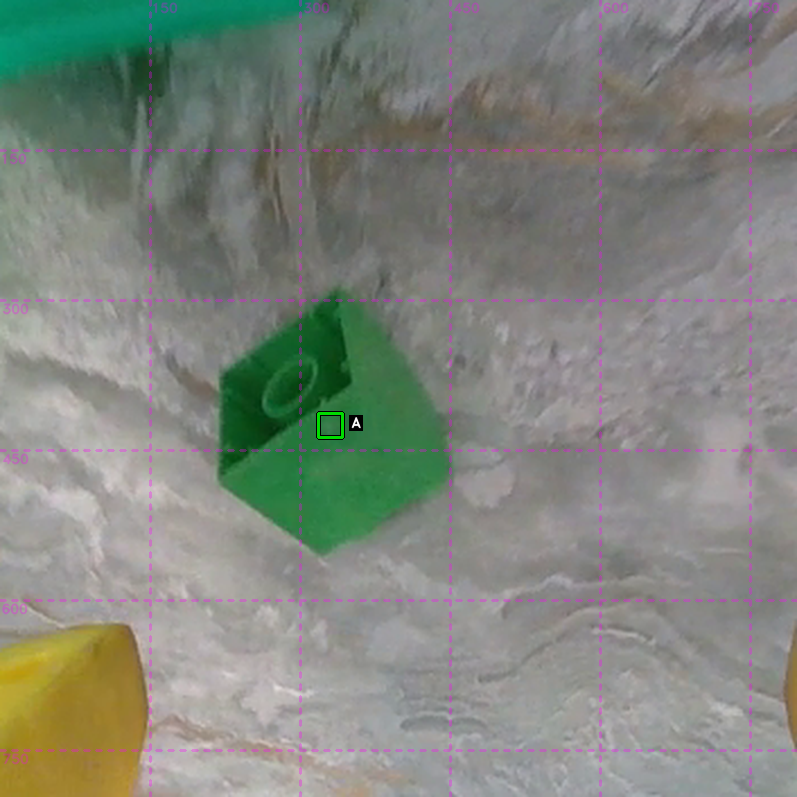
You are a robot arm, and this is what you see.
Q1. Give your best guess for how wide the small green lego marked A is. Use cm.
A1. 4.0 cm

